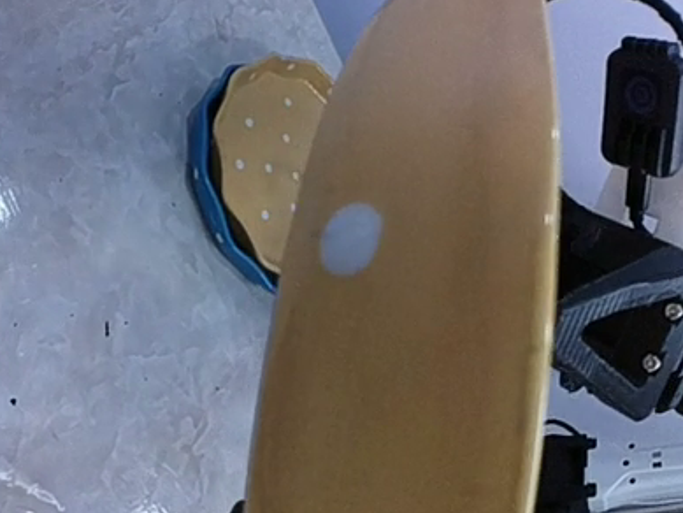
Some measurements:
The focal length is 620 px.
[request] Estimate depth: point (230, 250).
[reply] 41.8 cm
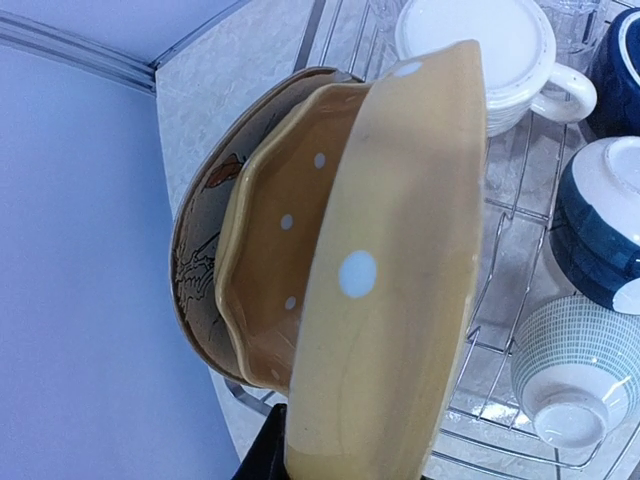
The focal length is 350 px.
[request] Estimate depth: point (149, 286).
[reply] 40.0 cm
